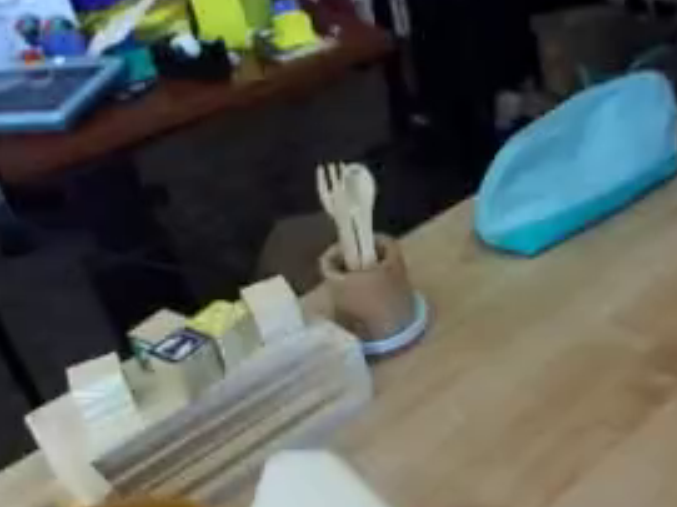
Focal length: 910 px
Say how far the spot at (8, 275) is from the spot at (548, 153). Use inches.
That's roughly 95.2 in.

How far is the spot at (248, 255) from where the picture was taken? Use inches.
Looks like 103.2 in.

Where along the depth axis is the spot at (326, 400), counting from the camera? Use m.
About 0.610 m from the camera.

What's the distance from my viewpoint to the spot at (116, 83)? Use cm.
That's 160.5 cm.

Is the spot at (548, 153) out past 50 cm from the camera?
Yes

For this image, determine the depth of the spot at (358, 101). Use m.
It's roughly 3.457 m from the lens.

